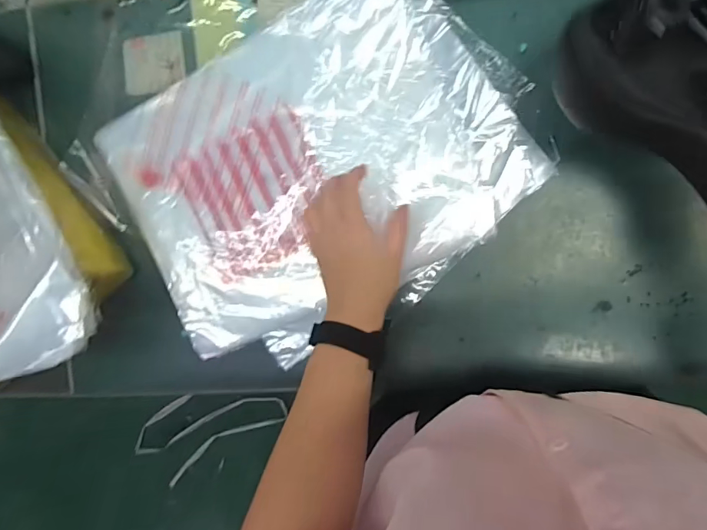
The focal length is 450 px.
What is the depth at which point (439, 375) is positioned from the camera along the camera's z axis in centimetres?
51.4

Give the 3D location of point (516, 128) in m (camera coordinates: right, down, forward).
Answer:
(0.178, -0.149, 0.474)

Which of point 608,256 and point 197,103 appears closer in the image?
point 608,256

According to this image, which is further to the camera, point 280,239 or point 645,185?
point 280,239

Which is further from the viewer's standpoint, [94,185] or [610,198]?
[94,185]

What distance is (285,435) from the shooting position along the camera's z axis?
38.3 cm

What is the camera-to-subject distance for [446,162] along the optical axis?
488mm

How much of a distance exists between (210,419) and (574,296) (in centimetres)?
120.2

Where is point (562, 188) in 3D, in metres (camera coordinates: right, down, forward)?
(0.227, -0.083, 0.466)

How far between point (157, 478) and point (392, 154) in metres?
1.318

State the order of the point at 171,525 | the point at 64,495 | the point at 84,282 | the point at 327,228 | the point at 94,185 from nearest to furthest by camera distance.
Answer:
the point at 327,228, the point at 84,282, the point at 94,185, the point at 171,525, the point at 64,495

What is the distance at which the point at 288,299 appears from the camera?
545 millimetres

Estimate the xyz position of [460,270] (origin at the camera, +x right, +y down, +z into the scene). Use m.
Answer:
(0.122, 0.006, 0.499)

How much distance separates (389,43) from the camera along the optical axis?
48.6 centimetres

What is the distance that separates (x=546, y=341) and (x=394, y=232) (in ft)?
0.705

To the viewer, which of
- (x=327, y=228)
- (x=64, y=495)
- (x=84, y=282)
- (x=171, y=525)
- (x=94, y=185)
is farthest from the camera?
(x=64, y=495)

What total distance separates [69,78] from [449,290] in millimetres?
538

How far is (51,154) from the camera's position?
590mm

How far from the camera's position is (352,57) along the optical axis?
0.497 metres

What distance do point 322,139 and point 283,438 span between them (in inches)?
12.57

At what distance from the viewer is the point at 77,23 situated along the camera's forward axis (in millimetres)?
580

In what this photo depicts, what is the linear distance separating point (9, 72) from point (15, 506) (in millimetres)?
1627

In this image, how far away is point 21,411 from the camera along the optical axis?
1448 mm
